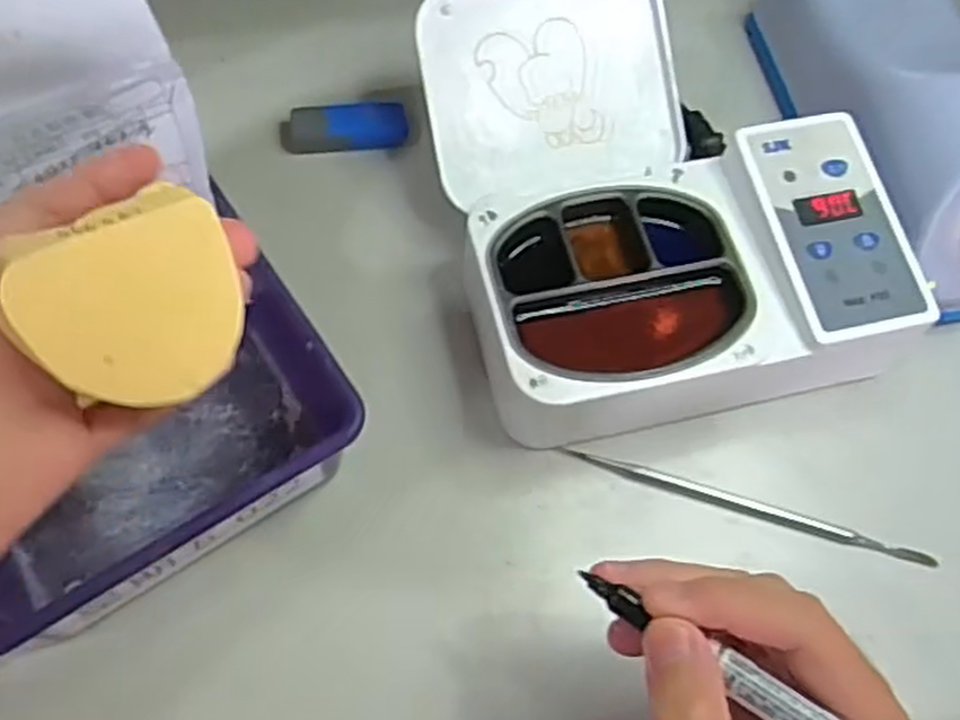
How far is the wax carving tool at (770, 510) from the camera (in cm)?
39.4
